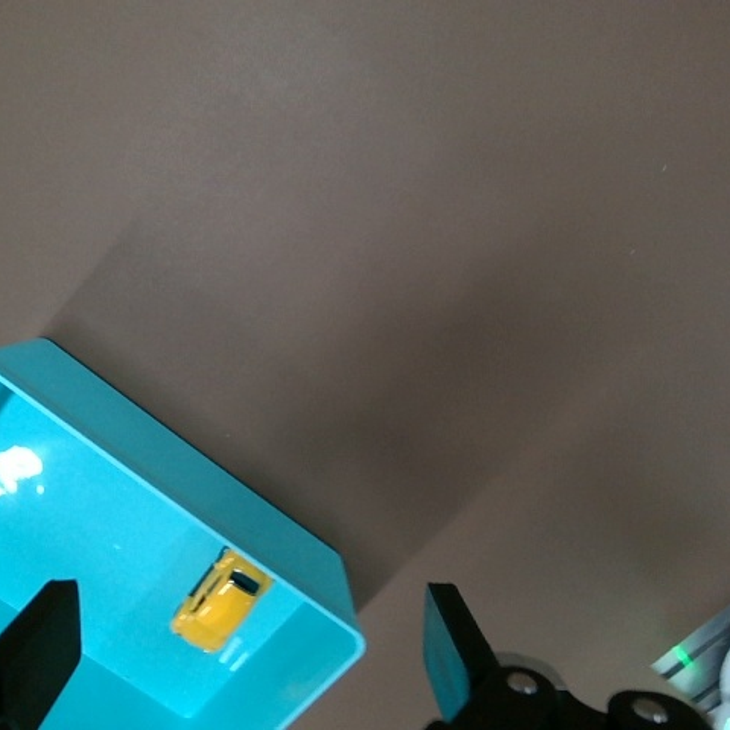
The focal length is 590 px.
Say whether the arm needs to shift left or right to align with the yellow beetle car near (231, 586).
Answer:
left
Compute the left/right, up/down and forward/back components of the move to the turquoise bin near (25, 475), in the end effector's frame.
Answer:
0.206 m left / 0.049 m down / 0.306 m forward
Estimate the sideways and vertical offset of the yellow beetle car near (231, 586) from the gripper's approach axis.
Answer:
0.036 m left / 0.126 m down
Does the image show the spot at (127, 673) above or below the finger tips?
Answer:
below
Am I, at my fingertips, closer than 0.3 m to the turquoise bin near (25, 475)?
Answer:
no
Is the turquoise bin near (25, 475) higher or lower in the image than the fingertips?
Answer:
higher
